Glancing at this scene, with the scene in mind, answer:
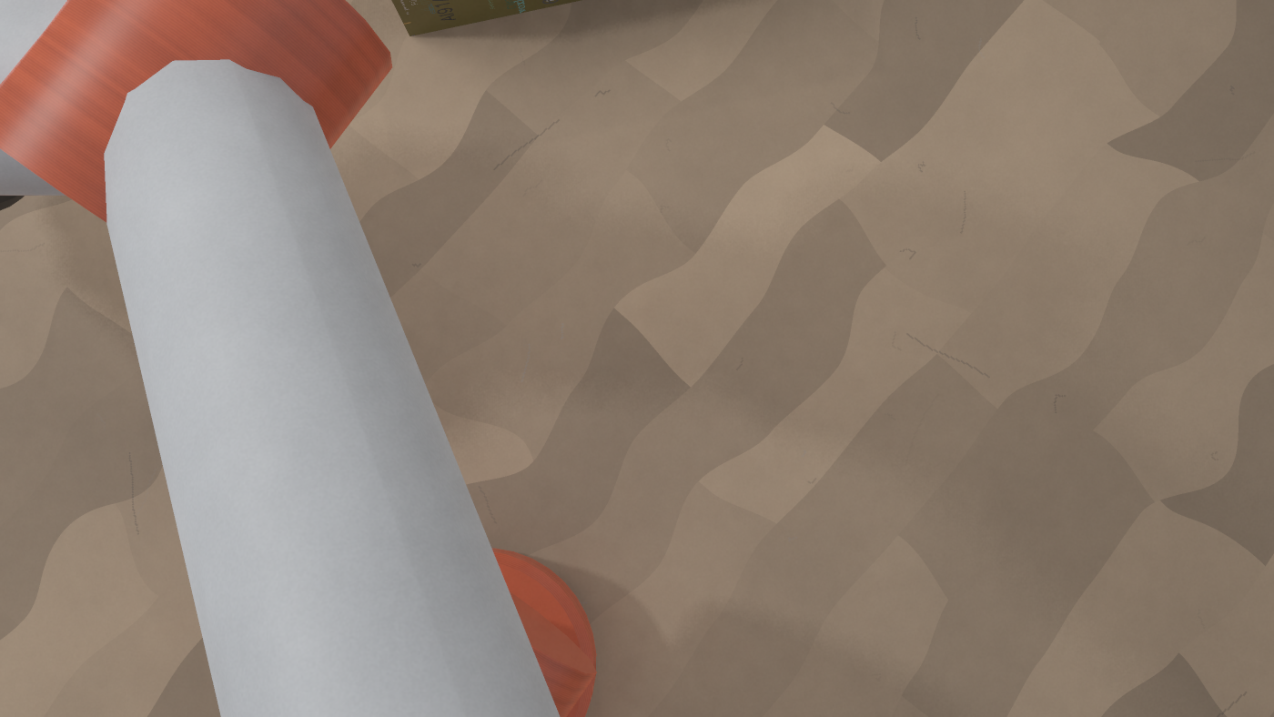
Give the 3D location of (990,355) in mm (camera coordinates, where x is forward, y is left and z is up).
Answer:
(496, -159, 1)

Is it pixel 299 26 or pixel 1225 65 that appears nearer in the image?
pixel 299 26

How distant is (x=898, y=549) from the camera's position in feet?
1.590

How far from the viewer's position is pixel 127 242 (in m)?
0.250

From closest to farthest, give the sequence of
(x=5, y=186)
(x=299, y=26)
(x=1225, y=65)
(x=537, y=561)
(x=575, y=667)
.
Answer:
(x=299, y=26) → (x=5, y=186) → (x=575, y=667) → (x=537, y=561) → (x=1225, y=65)

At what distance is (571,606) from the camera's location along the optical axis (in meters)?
0.451

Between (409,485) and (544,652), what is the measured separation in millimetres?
150

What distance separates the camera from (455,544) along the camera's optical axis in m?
0.206

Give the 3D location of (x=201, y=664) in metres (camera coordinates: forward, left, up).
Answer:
(0.481, 0.190, -0.133)

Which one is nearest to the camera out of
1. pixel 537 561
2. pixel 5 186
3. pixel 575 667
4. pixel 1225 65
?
pixel 5 186

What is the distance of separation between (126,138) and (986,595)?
1.260ft

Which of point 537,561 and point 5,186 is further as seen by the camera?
point 537,561

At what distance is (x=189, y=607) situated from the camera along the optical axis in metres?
0.484

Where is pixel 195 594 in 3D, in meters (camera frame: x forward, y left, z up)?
(0.212, 0.085, -0.045)

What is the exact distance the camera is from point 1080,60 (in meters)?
0.513

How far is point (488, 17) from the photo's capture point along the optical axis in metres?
0.515

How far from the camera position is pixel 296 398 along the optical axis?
0.702 ft

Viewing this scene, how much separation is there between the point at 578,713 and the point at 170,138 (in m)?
0.283

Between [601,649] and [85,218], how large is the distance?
30.6 centimetres

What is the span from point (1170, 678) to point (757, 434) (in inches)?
8.09

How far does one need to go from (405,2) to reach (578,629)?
27.9cm

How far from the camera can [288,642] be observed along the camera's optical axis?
18.8cm

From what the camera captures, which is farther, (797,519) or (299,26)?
(797,519)
